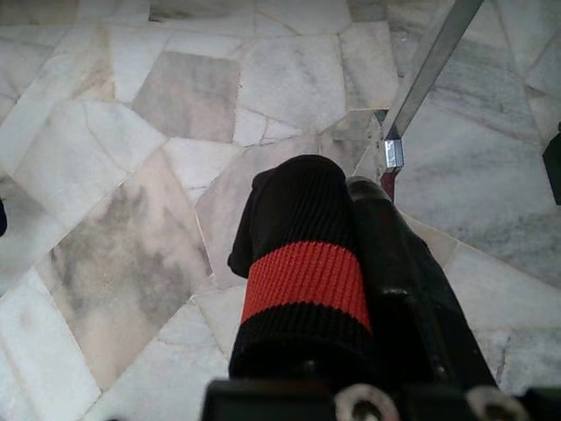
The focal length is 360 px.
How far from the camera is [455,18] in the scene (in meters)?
0.232

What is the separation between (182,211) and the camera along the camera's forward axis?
778mm

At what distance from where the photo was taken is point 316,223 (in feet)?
0.210

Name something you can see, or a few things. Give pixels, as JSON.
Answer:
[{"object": "red band", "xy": [302, 273]}]

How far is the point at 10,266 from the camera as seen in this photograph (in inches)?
30.29

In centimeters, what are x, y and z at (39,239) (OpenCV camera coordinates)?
(-54.2, 7.5, 78.7)

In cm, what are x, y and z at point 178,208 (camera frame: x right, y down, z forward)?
(-22.8, 0.6, 78.3)

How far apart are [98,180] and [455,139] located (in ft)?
2.725

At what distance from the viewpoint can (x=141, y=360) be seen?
67.3 cm

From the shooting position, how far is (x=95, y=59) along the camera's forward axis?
955 mm

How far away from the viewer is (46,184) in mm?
836

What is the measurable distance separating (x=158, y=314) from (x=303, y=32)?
30.50 inches

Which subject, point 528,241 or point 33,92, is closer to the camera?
point 528,241

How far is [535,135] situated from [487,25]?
31.8cm

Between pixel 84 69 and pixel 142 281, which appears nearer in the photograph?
pixel 142 281

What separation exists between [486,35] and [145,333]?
3.457 feet

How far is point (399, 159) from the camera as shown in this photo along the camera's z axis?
427 mm

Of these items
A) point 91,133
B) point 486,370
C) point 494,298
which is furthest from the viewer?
point 91,133
